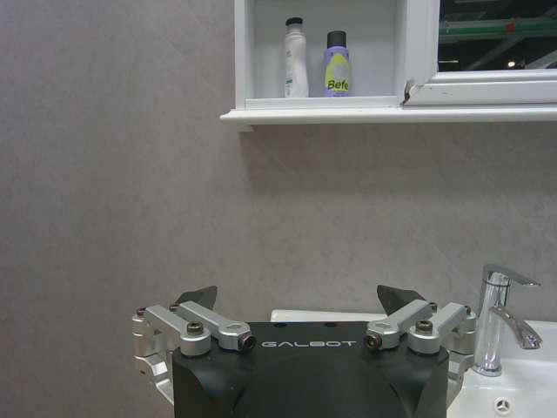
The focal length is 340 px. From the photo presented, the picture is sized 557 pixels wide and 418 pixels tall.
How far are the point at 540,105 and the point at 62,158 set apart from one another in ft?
2.987

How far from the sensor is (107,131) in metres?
0.729

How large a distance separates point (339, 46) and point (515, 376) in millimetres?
651

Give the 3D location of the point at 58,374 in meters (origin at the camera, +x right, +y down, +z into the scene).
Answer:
(-0.530, 0.388, 0.813)

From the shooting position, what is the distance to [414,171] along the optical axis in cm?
65.4

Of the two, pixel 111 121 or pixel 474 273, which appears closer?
pixel 474 273

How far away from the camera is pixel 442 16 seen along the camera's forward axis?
0.551m

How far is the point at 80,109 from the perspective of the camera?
73.0 centimetres

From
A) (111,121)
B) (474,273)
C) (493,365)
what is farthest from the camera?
(111,121)

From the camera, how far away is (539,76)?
1.681 feet

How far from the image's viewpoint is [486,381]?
22.69 inches

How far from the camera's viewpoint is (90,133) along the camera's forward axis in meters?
0.733

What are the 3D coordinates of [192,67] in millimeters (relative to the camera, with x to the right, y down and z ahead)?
(-177, -297, 693)

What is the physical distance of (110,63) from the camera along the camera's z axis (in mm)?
712

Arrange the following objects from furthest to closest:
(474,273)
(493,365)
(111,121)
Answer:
(111,121) > (474,273) > (493,365)

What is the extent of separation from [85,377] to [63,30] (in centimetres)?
78.3

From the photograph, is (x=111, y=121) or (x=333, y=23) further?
(x=111, y=121)

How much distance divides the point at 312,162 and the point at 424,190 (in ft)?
0.725

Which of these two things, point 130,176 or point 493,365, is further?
point 130,176

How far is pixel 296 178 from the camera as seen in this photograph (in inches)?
27.05

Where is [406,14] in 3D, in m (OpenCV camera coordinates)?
(0.199, -0.314, 0.533)

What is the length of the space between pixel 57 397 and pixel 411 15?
1.100 meters

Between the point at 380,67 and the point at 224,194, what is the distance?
39.4cm
